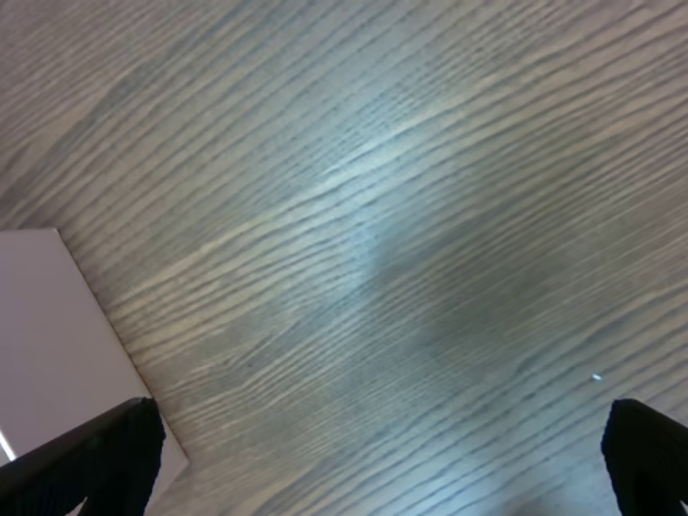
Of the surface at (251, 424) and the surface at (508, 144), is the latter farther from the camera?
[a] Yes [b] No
[b]
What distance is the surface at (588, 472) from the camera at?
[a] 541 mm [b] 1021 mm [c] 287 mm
[c]
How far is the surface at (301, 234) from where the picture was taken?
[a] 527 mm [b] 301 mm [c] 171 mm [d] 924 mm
[b]
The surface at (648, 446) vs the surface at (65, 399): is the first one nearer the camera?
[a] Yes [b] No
[a]
